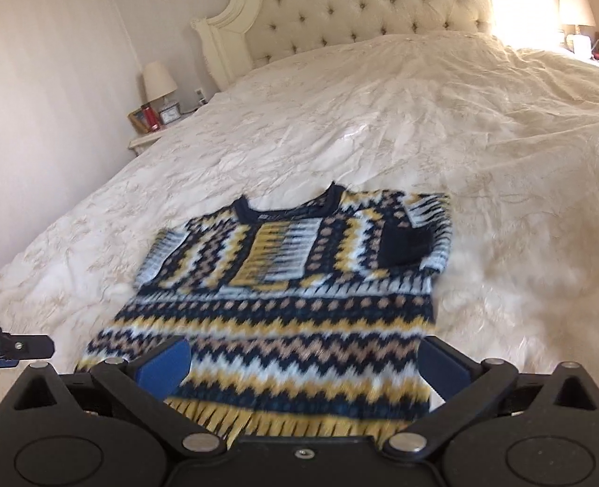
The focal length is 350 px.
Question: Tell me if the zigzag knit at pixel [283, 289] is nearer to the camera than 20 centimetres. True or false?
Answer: false

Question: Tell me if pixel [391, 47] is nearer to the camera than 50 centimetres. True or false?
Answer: false

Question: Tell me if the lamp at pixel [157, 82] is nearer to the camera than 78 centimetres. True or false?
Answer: false

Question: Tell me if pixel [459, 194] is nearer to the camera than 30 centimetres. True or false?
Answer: false

